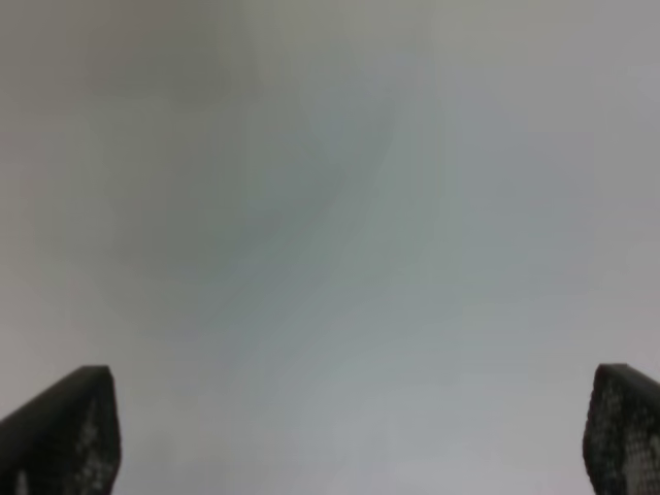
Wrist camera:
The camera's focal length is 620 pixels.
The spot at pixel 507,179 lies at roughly 301 millimeters from the camera.
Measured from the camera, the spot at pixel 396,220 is 295 millimeters away.
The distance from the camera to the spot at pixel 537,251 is 306 millimeters.
